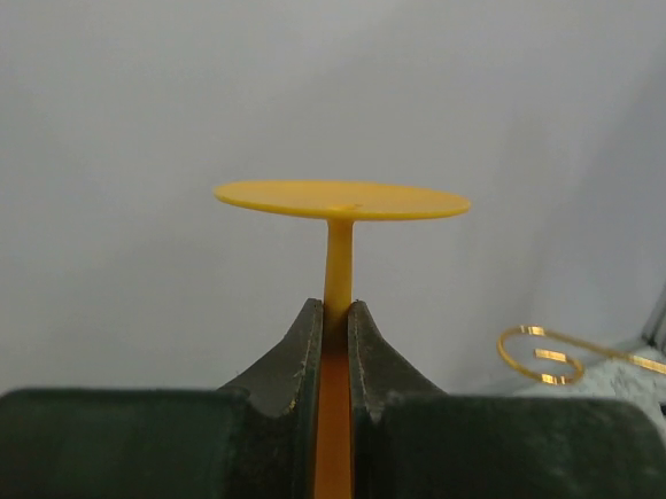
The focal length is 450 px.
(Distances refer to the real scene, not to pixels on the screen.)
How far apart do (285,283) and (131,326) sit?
145 mm

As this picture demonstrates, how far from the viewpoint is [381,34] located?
37.6cm

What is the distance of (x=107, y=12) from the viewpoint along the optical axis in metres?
0.298

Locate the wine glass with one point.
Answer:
[340,200]

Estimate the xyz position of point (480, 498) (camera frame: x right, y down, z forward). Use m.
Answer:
(0.010, 0.017, 0.029)

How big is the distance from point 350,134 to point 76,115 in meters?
0.215

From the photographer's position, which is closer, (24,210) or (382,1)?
(24,210)

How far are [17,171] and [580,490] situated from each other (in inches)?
15.04

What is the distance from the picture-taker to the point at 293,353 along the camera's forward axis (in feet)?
0.320

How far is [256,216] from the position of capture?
403 millimetres

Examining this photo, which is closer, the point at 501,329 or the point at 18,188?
the point at 18,188

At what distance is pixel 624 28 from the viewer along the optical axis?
18.74 inches

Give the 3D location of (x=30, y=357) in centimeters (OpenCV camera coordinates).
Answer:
(-25.7, 9.2, 38.0)

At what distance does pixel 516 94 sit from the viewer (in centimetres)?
45.5

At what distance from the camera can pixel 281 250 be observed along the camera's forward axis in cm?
42.8

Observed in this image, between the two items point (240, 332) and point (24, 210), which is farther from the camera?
point (240, 332)

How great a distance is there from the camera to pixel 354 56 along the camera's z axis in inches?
14.73

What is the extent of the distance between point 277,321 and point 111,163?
8.52 inches
